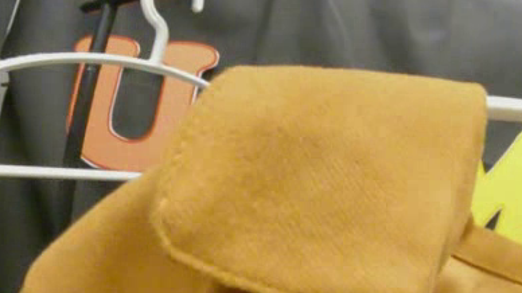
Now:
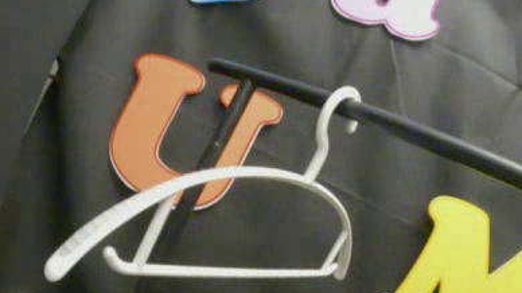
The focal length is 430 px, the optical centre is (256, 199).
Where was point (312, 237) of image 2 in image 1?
hidden
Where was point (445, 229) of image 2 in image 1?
hidden
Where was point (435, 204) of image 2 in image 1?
hidden
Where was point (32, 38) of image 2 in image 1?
out of view
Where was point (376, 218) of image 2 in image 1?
hidden
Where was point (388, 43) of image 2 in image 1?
out of view
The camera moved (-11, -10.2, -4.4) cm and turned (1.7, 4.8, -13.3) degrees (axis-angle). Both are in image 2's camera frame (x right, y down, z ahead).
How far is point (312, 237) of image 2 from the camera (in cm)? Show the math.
Same point in image 1: hidden, so can't triangulate
Estimated depth ≈ 78.0 cm
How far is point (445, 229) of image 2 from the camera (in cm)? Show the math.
Same point in image 1: hidden, so can't triangulate
Estimated depth ≈ 73.3 cm
